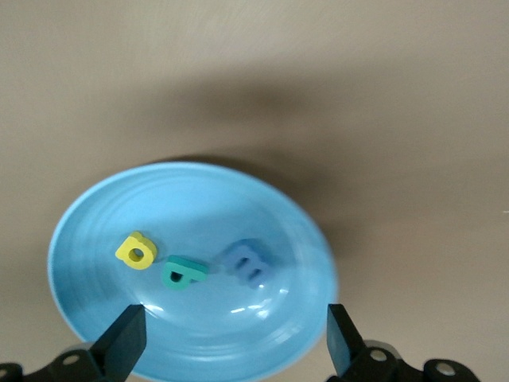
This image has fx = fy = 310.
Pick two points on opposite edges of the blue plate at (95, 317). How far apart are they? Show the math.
Real size ≈ 19.5 cm
Edges: (48, 272), (336, 272)
Size in the image = 336 - 48 = 288 px
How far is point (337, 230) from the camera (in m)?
0.231
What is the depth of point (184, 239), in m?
0.225
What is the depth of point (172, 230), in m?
0.221
